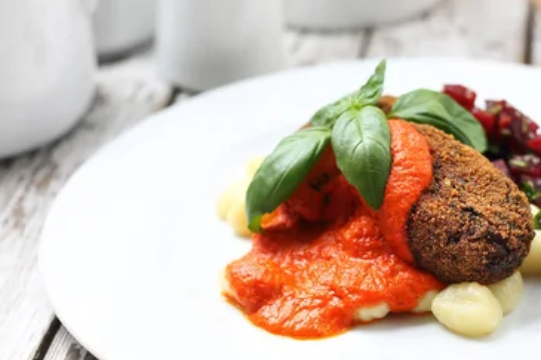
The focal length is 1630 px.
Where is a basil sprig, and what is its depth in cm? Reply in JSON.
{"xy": [353, 144], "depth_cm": 66.1}
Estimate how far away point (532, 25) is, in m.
0.96
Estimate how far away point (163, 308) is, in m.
0.66
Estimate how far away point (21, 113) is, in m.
0.79
